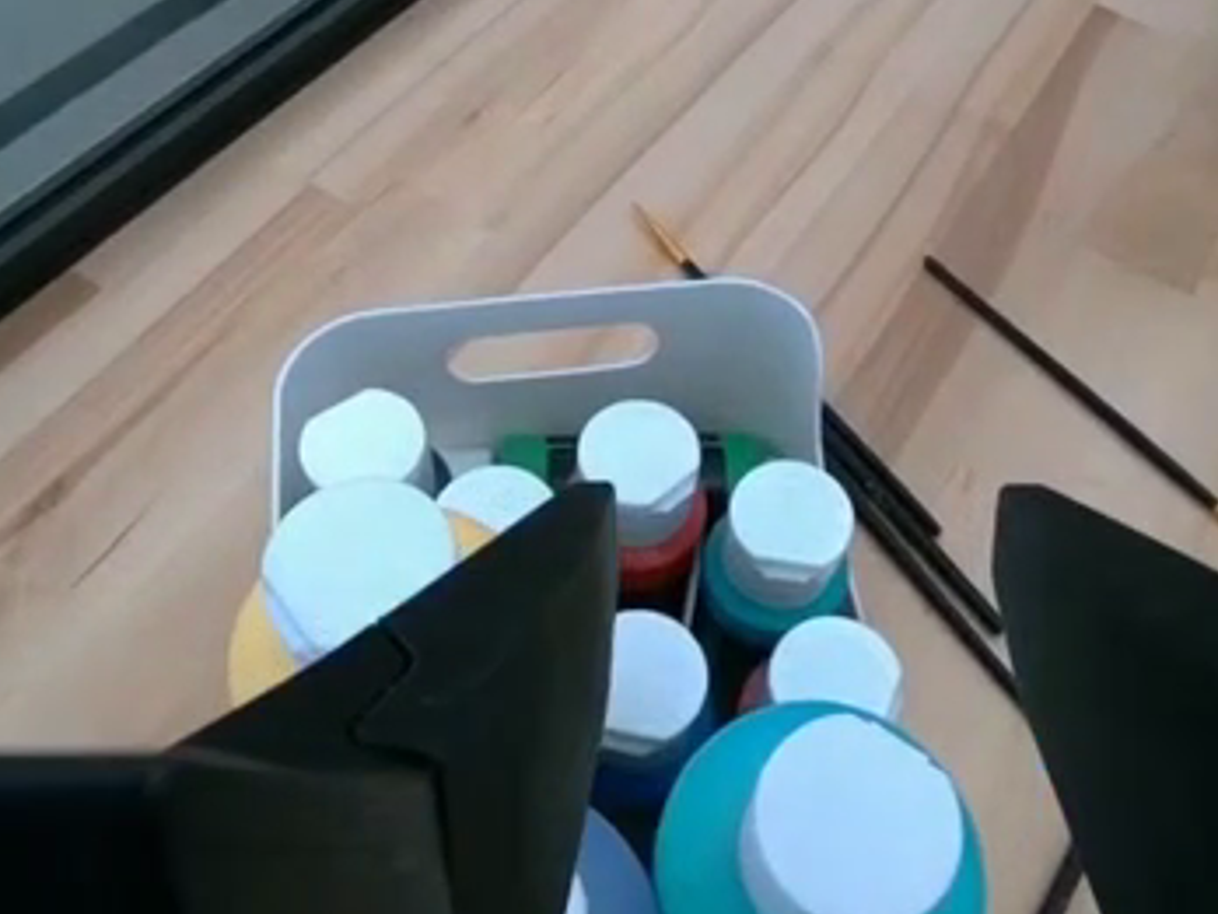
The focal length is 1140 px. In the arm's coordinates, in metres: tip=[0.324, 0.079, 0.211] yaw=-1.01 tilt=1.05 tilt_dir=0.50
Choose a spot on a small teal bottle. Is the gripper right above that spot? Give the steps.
Small teal bottle: at (820, 866)
Spot straight below the gripper: (725, 804)
Error right in the picture ≈ 0.010 m
Error up in the picture ≈ -0.014 m
Picture right, in the arm's axes = (cos(yaw), sin(yaw)) = (cos(-1.01), sin(-1.01)) = (0.532, -0.847)
Picture up, in the arm's axes = (-sin(yaw), cos(yaw)) = (0.847, 0.532)
Move = error right × picture right + error up × picture up = 0.010 × (0.532, -0.847) + (-0.014) × (0.847, 0.532) = (-0.007, -0.016) m
New position = tip + move = (0.324, 0.079) + (-0.007, -0.016) = (0.317, 0.063) m
Length of the move = √((-0.007)² + (-0.016)²) = 0.017 m
Lined up (within 0.02 m)? 0.017 < 0.02, so yes
